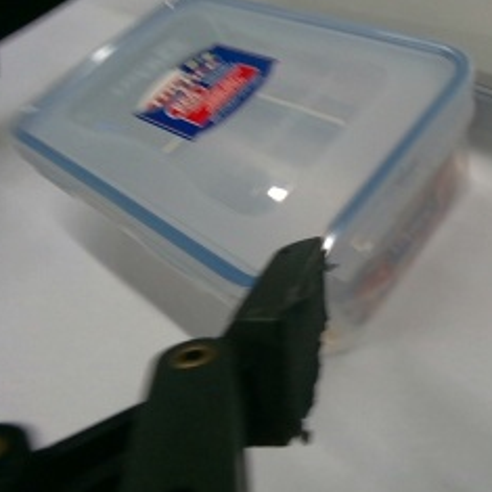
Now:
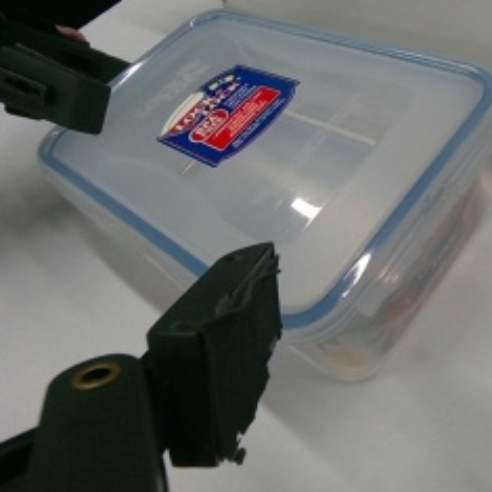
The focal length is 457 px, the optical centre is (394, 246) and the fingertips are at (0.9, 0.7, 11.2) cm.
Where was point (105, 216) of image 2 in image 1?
[83, 191]
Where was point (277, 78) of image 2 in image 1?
[255, 57]
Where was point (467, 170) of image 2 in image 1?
[440, 144]
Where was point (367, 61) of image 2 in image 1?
[344, 42]
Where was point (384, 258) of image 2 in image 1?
[357, 226]
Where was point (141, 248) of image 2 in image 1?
[118, 220]
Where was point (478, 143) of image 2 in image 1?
[450, 120]
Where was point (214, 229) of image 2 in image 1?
[192, 201]
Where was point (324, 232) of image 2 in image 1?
[301, 201]
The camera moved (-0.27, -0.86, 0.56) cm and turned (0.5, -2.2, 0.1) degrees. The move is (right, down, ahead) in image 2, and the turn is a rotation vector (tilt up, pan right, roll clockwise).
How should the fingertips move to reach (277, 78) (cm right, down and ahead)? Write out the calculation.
In image 1: (255, 57)
Lens distortion: small, but the shift is too small to rely on once the turn is undone
Estimated depth ≈ 19.2 cm
Right of the camera = (x - centre x) × depth / focal length = (277 - 394) × 19.2 / 457 = -4.9 cm
Down from the camera = (y - centre y) × depth / focal length = (78 - 246) × 19.2 / 457 = -7.1 cm
Offset = (right, down, depth) - fingertips = (-4.9, -7.1, 19.2) - (0.9, 0.7, 11.2) = (-5.8, -7.8, 8.0) cm
Between the fingers? no
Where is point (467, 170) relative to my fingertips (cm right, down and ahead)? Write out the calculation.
In image 1: (440, 144)
Lens distortion: small
Corrected for the turn = (440, 144) rotated by (-0.5, 2.2, -0.1) degrees = (458, 148)
Parallax in y = 148 - 170 = -22 px
Pixels from centre = 148 - 246 = -98 px
Depth = (focal length × move down - pixels from centre × move ahead) / parallax = (457 × (-0.86) - (-98) × 0.56) / (-22) = (-393.02 - (-54.88)) / (-22) = -338.14 / (-22) = 15.4 cm
Right of the camera = (x - centre x) × depth / focal length = (467 - 394) × 15.4 / 457 = 2.5 cm
Down from the camera = (y - centre y) × depth / focal length = (170 - 246) × 15.4 / 457 = -2.6 cm
Offset = (right, down, depth) - fingertips = (2.5, -2.6, 15.4) - (0.9, 0.7, 11.2) = (1.6, -3.3, 4.2) cm
Between the fingers? no
